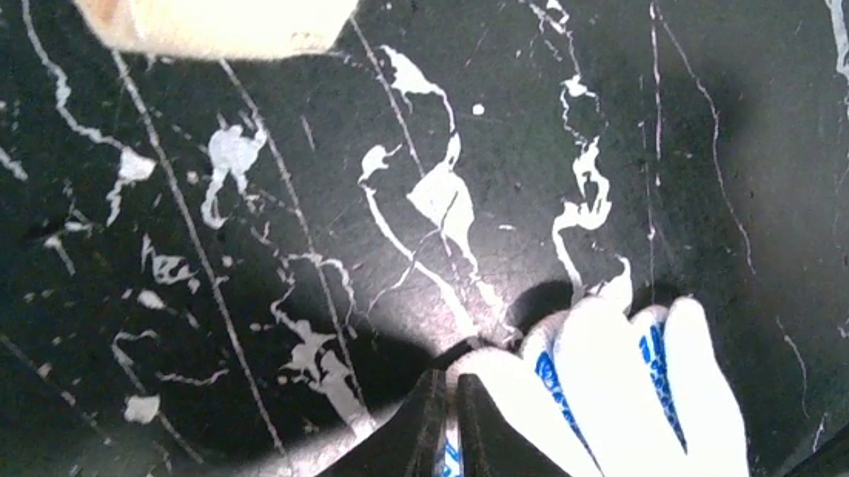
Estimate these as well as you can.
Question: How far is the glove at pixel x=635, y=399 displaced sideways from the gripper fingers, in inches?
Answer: Right by 2.0 in

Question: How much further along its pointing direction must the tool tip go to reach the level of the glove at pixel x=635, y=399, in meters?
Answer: ~0.009 m

